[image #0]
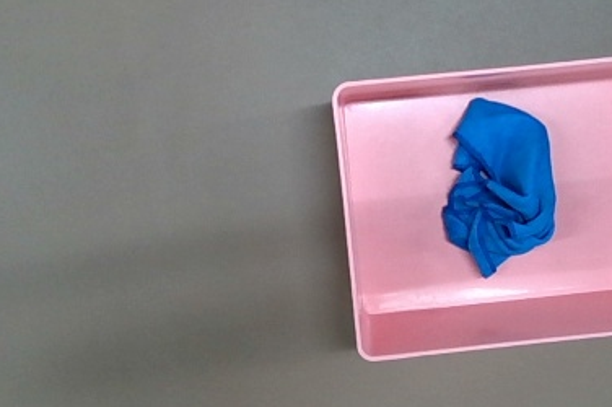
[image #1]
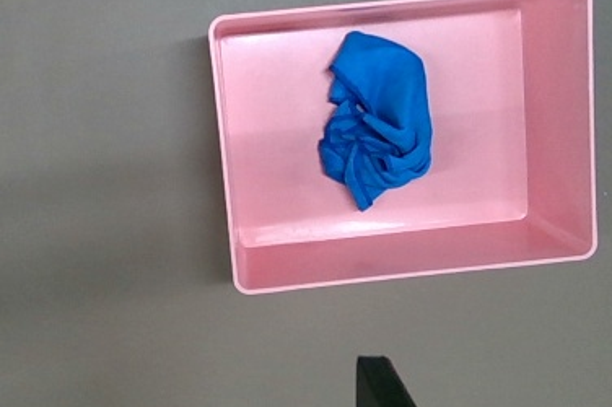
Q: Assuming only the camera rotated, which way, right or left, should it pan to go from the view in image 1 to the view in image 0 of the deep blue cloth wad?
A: left
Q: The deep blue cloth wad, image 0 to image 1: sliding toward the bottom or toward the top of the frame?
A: toward the top
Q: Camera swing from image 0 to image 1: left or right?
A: right
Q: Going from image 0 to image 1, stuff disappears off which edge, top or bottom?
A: top
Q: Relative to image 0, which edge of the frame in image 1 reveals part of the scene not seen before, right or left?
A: right
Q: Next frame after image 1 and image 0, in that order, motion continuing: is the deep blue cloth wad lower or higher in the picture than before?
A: lower
